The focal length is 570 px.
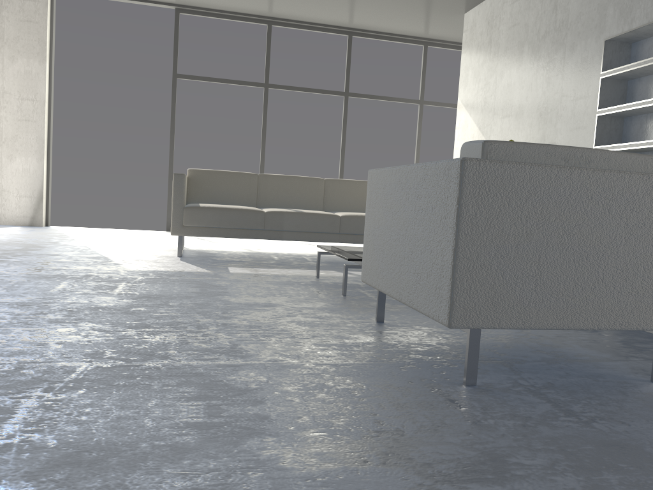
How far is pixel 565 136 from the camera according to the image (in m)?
4.21

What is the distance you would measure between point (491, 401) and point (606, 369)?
0.58 metres

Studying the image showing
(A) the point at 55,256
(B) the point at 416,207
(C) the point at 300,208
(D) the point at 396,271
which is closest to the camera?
(B) the point at 416,207

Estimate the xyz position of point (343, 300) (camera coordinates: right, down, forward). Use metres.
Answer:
(0.08, 0.26, 2.68)

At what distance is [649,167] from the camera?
1614 mm

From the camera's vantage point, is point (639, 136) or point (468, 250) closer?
point (468, 250)

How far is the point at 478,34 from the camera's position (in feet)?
18.4

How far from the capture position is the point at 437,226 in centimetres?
154

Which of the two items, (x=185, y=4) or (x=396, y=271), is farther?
(x=185, y=4)

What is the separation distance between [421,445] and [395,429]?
8cm

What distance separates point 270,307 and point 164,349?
2.49ft

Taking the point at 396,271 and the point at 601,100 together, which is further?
the point at 601,100

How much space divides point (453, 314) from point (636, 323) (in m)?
0.55

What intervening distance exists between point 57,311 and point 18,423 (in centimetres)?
107

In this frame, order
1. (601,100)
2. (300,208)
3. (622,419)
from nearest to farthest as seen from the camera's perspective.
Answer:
(622,419) → (601,100) → (300,208)

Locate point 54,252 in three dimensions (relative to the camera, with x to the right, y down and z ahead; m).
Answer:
(-1.85, 0.05, 3.84)

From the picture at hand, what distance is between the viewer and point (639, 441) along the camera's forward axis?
3.91ft

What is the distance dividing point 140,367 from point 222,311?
0.78 metres

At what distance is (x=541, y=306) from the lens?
150 centimetres

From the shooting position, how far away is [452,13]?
5.92 meters

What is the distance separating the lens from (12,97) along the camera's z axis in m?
5.81

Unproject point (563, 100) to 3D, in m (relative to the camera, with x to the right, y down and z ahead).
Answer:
(1.78, -1.09, 4.25)

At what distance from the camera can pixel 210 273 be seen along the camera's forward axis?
3.29m
